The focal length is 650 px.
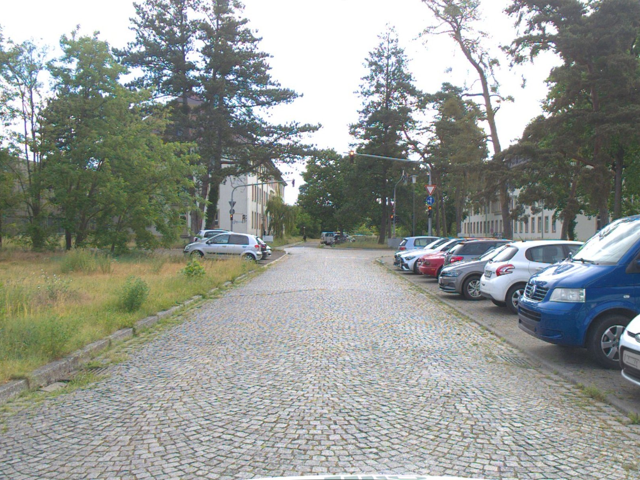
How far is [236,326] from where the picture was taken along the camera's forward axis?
10.8 metres

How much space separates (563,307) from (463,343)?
1795 mm

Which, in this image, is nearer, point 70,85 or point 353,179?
point 70,85

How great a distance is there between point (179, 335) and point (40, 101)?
81.0ft

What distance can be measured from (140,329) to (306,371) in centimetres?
432

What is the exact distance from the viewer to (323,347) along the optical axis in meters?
8.77

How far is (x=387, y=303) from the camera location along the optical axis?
14479 millimetres

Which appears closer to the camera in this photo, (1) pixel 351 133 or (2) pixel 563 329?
(2) pixel 563 329

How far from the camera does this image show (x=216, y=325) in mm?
11034

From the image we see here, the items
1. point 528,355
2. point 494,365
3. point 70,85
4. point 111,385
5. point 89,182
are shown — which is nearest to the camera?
point 111,385

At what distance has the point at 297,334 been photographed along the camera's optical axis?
9.69 meters

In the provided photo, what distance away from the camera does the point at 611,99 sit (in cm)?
3161

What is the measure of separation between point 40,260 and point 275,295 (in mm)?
14519

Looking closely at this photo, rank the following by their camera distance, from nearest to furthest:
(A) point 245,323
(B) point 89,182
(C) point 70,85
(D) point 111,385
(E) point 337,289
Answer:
(D) point 111,385
(A) point 245,323
(E) point 337,289
(C) point 70,85
(B) point 89,182

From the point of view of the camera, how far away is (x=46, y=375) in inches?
282

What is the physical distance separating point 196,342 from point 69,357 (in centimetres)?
189

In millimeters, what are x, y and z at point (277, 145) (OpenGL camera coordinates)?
(-3387, 7227, -51823)

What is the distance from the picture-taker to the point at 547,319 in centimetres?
842

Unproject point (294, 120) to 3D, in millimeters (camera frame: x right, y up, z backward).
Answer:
(-2090, 9264, -52601)

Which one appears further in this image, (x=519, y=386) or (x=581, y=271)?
(x=581, y=271)

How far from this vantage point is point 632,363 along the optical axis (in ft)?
21.3

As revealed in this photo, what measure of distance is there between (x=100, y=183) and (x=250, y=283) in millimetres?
11605

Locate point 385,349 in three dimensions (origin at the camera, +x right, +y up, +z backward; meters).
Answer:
(0.91, -1.45, -8.93)
